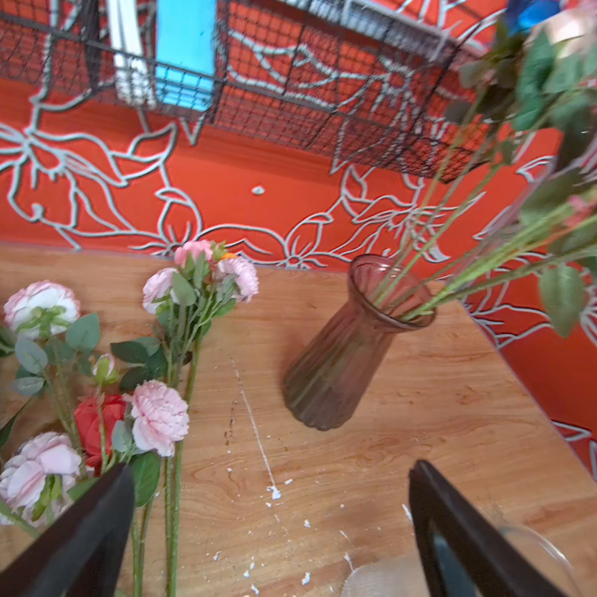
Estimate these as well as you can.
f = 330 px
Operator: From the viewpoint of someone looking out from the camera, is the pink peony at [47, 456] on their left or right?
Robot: Left.
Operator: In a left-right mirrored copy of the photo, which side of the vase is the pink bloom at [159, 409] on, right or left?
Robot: Right.
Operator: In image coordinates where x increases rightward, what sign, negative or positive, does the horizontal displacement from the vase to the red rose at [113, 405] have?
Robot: Negative.
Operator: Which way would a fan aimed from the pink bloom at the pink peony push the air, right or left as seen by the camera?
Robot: Left.
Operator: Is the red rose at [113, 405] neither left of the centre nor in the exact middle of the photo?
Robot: No.
